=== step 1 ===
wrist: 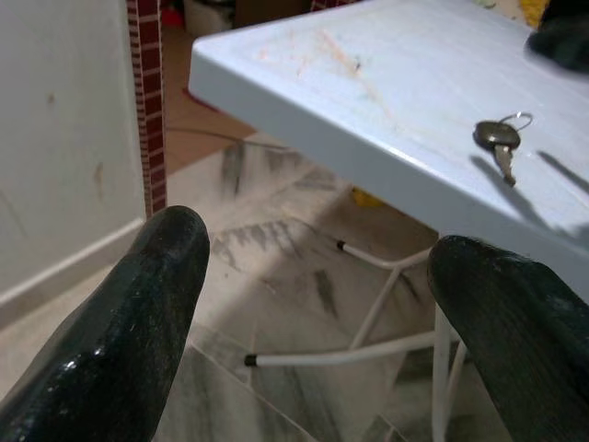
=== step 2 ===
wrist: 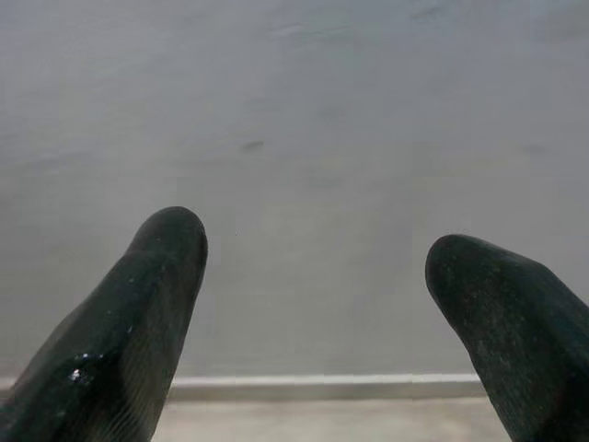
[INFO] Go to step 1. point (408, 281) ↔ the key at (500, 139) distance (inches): 33.3
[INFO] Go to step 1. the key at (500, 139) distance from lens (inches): 11.6
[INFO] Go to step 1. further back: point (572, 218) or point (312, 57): point (312, 57)
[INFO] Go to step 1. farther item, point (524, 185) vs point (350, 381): point (350, 381)
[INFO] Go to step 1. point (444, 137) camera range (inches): 11.7
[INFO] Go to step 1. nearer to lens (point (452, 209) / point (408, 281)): point (452, 209)
